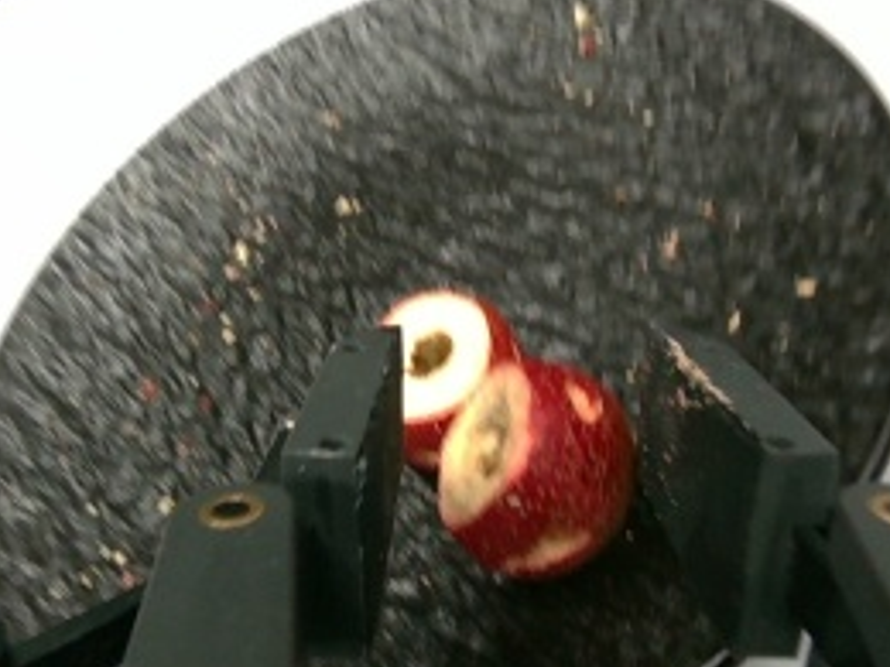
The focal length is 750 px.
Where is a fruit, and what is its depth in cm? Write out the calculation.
Position in the image: (539, 456)
Edges: (443, 468), (634, 468)
Size in pixels = 634 - 443 = 191 px
Actual size ≈ 2.4 cm
Distance from the camera = focal length × actual size / size in pixels = 750 × 2.4 / 191 = 9.4 cm
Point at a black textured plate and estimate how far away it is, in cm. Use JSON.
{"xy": [569, 135], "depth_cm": 17.3}
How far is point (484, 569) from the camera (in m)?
0.123
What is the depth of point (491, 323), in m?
0.131
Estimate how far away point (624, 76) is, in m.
0.172
